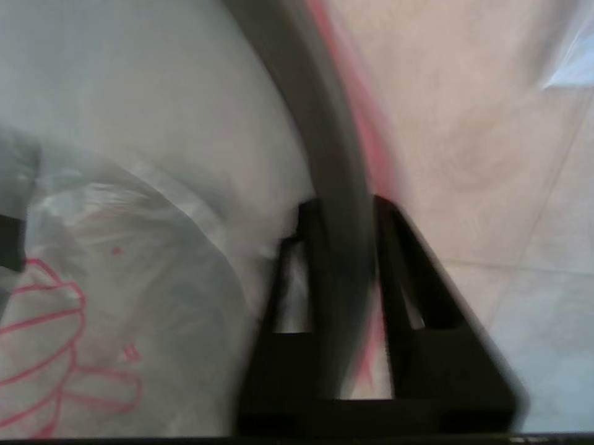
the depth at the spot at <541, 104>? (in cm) 36.5 cm.
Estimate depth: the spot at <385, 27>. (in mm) 320 mm.
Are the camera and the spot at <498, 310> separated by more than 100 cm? No.
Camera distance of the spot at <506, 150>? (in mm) 385 mm.
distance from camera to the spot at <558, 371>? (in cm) 53.5 cm.
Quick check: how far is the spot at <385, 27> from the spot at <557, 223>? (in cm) 29.2 cm.
